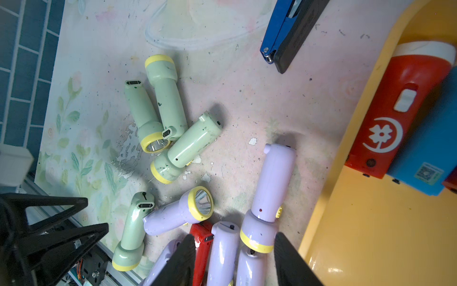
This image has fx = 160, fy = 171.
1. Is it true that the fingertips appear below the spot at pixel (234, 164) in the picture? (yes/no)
yes
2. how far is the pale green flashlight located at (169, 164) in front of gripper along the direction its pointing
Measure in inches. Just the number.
5.5
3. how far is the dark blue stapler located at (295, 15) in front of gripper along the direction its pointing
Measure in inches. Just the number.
6.5
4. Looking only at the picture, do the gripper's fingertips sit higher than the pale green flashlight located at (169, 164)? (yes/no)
no
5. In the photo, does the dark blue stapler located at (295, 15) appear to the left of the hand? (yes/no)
no
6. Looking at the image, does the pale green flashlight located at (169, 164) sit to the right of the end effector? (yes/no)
no
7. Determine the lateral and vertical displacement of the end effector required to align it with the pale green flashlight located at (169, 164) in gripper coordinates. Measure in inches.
left: 3.7; down: 1.5
